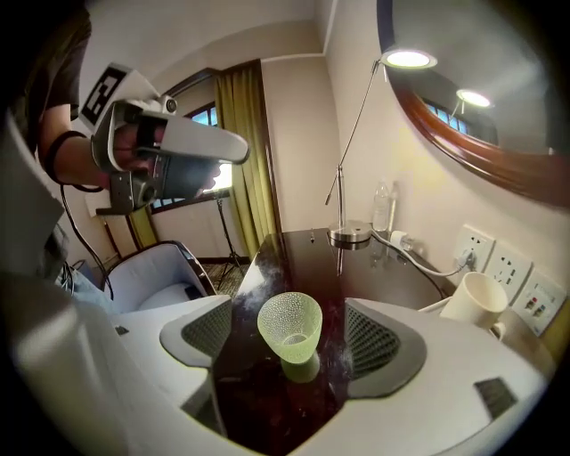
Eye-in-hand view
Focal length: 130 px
Could you estimate how far the spot at pixel (x=299, y=213) is from the camera in feet?
4.0

Looking at this photo, is the spot at pixel (x=382, y=196) or the spot at pixel (x=371, y=260) farther from where the picture was taken?
spot at pixel (x=382, y=196)

Let me know the depth of the spot at pixel (x=218, y=263). In feet, please.
5.9

Could you estimate how far the spot at pixel (x=210, y=192) is from the camera in feet?
4.8

How far is the spot at pixel (x=299, y=213) from the spot at pixel (x=244, y=187) in feet?
2.0

